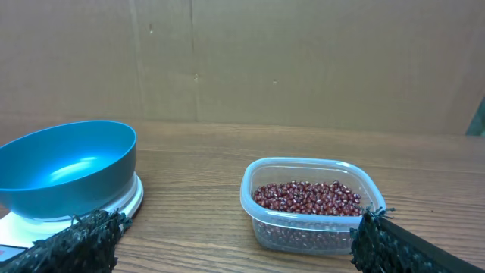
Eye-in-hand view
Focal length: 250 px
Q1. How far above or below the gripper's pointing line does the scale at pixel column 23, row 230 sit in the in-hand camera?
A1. 15.5 centimetres down

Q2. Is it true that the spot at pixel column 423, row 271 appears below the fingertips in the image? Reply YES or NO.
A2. YES

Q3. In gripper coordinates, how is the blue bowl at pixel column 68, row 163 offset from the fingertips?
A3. 26.4 centimetres left, 12.3 centimetres down and 24.8 centimetres forward

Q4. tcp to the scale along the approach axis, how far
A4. 14.5 centimetres

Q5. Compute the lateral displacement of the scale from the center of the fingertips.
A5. 26.2 centimetres left

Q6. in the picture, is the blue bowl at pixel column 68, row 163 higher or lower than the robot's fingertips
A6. higher

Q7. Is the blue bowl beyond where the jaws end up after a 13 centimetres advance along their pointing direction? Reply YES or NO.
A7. YES

